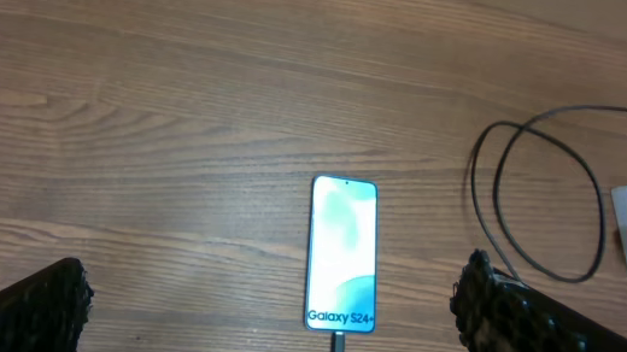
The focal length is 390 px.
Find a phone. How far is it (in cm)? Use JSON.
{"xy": [341, 291], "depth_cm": 40.6}
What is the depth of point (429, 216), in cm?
46.5
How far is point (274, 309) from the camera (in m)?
0.39
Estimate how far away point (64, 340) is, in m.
0.09
